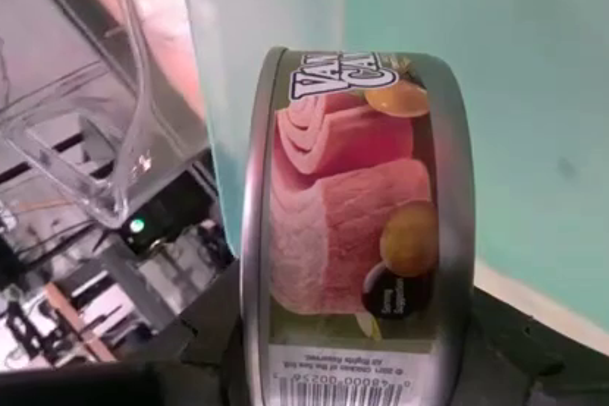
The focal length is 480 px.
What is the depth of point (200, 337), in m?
0.07
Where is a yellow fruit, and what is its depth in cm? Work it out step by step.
Pixel: (410, 229)
Edges: (409, 203), (409, 276)
Apparent size = 276 - 203 = 73 px
True size ≈ 1.1 cm
Distance from the camera = focal length · true size / apparent size = 480 · 1.1 / 73 = 7.2 cm
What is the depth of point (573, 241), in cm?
16.9
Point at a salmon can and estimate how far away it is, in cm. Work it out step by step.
Pixel: (358, 254)
Edges: (244, 234), (473, 242)
Apparent size = √((473 - 244)² + (242 - 234)²) = 229 px
True size ≈ 3.7 cm
Distance from the camera = focal length · true size / apparent size = 480 · 3.7 / 229 = 7.8 cm
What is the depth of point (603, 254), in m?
0.16
